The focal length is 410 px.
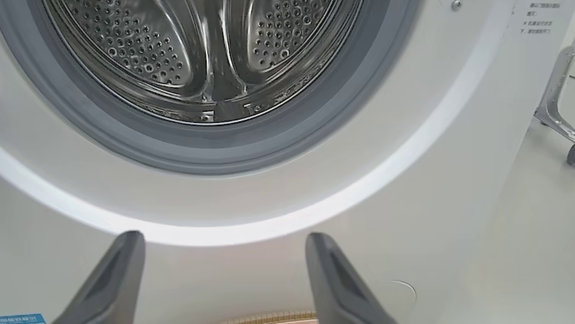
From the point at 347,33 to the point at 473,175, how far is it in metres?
0.189

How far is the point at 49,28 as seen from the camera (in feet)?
0.987

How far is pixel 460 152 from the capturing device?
404 millimetres

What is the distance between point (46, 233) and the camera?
354mm

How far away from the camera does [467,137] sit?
15.61 inches

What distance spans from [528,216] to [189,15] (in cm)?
74.3

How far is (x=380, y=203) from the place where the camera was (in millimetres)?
416

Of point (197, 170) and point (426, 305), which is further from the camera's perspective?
point (426, 305)

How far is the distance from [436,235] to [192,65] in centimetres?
46.0

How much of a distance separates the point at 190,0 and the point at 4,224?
1.427 ft

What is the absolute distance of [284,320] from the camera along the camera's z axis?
42.2 cm

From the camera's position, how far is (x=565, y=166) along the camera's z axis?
1.023 meters

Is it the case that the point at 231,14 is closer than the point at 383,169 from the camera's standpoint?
No

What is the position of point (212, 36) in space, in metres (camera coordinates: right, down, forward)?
(-0.120, -0.199, 0.662)

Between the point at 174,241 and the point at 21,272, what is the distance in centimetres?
16.4

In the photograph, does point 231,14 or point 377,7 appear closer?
point 377,7

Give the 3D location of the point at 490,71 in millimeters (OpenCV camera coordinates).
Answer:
(167, -73, 366)

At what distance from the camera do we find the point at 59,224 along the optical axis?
0.352 meters

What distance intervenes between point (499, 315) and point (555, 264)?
0.184 meters

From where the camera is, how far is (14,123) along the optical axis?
318 mm

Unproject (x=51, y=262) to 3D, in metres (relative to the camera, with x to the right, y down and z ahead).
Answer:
(-0.237, 0.101, 0.374)
